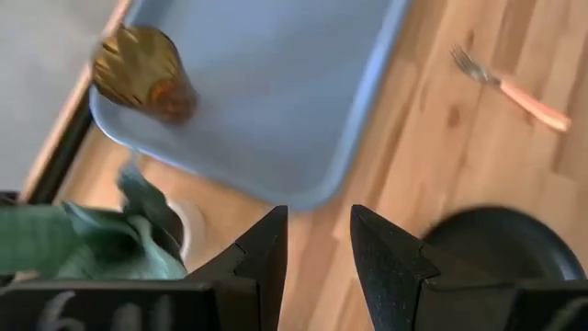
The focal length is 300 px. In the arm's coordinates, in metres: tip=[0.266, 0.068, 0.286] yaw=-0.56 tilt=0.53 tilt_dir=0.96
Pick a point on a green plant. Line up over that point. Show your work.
Green plant: pixel (82, 233)
Where the gripper would land: (298, 221)
Error right in the picture ≈ -0.169 m
Error up in the picture ≈ -0.011 m
Picture right, in the arm's axes = (cos(yaw), sin(yaw)) = (cos(-0.56), sin(-0.56)) = (0.847, -0.531)
Picture up, in the arm's axes = (-sin(yaw), cos(yaw)) = (0.531, 0.847)
Move = error right × picture right + error up × picture up = -0.169 × (0.847, -0.531) + (-0.011) × (0.531, 0.847) = (-0.149, 0.080) m
Goal = tip + move = (0.266, 0.068) + (-0.149, 0.080) = (0.117, 0.148) m
Distance to move = √((-0.149)² + 0.080²) = 0.169 m
Already lined up (within 0.02 m)? 0.169 ≥ 0.02, so no
